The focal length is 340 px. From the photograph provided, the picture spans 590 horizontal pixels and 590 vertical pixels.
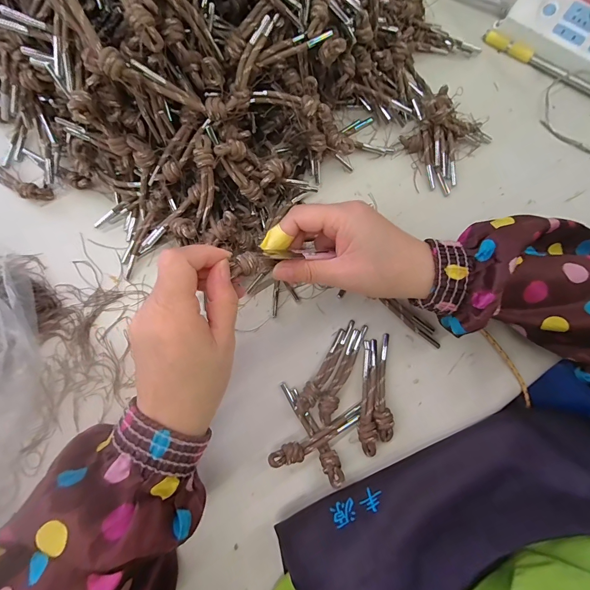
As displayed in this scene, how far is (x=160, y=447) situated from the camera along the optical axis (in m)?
0.211

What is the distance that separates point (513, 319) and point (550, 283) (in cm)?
3.6

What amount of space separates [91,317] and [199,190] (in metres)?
0.153

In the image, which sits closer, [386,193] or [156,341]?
[156,341]

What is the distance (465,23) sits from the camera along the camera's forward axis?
1.266ft

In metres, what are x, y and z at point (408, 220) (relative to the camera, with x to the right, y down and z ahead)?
(0.114, -0.075, 0.336)

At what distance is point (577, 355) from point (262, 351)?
0.839 feet

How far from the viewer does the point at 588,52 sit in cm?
34.1

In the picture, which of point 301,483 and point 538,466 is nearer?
point 538,466

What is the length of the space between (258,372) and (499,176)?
1.016 ft

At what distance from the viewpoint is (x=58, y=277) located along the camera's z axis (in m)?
0.333

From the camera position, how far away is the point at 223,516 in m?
0.284

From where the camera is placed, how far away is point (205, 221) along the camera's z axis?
12.11 inches

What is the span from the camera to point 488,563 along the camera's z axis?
0.187 meters

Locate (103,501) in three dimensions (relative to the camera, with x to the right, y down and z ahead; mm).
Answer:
(-103, 111, 195)

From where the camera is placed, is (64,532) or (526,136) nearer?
(64,532)

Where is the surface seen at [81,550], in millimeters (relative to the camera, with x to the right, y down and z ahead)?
(-105, 125, 179)

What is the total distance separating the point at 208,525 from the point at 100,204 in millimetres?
308

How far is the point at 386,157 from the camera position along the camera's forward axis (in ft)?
1.152

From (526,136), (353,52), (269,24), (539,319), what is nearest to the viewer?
(539,319)

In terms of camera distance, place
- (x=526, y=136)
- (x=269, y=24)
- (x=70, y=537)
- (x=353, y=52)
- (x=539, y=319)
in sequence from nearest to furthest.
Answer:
(x=70, y=537) → (x=539, y=319) → (x=269, y=24) → (x=353, y=52) → (x=526, y=136)

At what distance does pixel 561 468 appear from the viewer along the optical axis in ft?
0.772

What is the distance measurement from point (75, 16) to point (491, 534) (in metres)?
0.411
